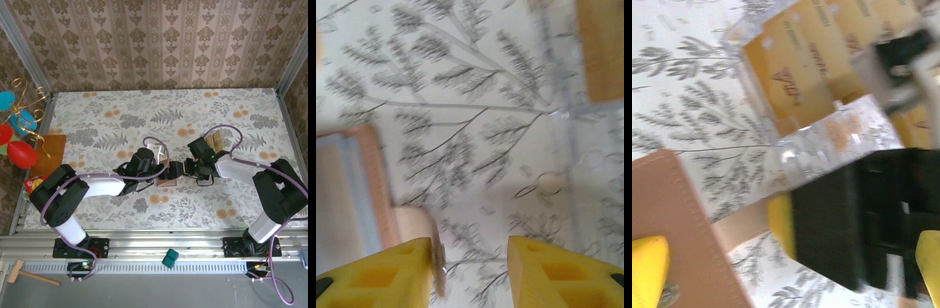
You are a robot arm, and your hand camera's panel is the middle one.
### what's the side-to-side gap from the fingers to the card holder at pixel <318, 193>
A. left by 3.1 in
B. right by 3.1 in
A

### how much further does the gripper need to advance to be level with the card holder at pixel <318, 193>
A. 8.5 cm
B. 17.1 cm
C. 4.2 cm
C

